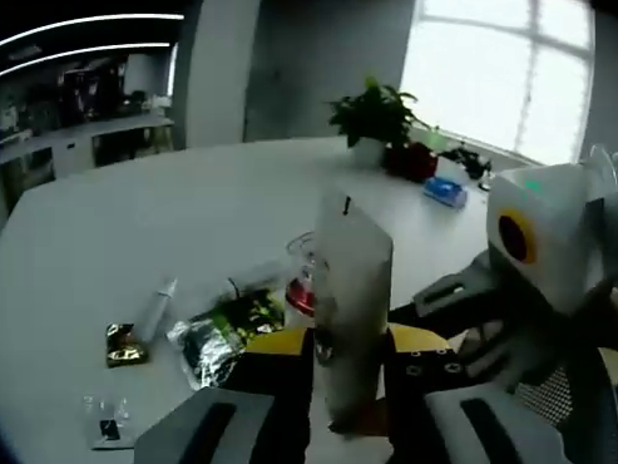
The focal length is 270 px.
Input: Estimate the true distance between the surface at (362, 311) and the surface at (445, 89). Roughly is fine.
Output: 242 cm.
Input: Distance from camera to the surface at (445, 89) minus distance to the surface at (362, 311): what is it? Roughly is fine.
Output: 174 cm.
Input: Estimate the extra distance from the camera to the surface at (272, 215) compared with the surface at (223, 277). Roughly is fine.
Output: 20 cm.
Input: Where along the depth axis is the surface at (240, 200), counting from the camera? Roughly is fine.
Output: 64 cm.
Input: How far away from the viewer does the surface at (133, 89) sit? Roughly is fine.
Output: 377 cm.
